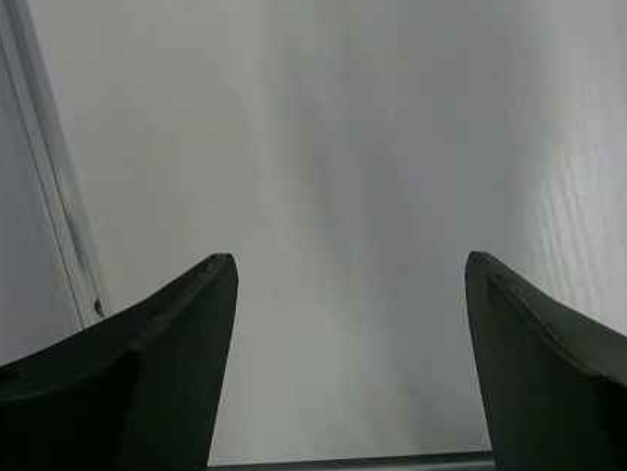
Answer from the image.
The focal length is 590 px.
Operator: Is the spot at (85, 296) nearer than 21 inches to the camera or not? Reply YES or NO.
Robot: YES
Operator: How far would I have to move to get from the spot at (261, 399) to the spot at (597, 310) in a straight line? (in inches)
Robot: 7.4 inches
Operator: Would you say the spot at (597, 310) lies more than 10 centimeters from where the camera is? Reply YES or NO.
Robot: YES
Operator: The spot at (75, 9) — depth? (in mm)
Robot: Roughly 320 millimeters.
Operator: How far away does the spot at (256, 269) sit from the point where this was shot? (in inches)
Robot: It's about 12.7 inches away.
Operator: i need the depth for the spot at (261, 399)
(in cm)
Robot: 34.2 centimeters.
